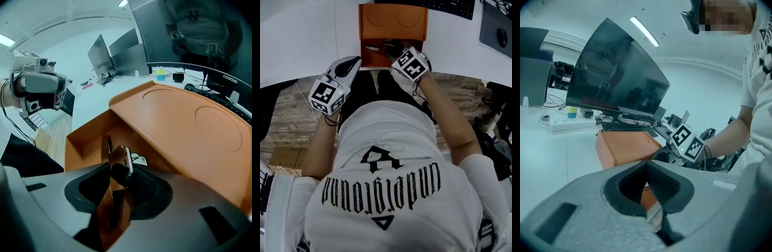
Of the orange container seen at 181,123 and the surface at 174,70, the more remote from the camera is the surface at 174,70.
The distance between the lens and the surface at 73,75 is 2046 mm.
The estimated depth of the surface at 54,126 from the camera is 2055 mm.
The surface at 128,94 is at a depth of 159 mm.
